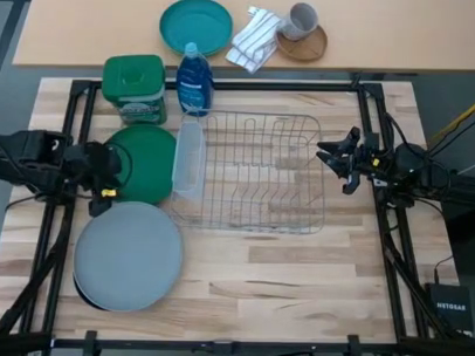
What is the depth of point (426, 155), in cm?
79.3
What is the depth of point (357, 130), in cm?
91.2
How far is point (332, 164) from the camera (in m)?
0.876
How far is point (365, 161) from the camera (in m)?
0.848
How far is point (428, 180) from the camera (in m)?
0.849
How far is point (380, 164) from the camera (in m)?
0.849
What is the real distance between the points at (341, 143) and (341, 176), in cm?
8.3
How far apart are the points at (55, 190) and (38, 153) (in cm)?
22.4
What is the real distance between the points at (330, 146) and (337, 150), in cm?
2.1
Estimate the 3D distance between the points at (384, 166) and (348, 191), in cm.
10.8
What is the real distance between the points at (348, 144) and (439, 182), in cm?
21.9
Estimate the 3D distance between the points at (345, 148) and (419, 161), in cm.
16.6
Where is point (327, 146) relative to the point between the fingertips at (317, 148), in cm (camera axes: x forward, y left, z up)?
1.0, -2.5, 0.3
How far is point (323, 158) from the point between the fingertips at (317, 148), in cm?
3.1
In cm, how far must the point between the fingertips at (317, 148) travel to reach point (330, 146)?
3.5
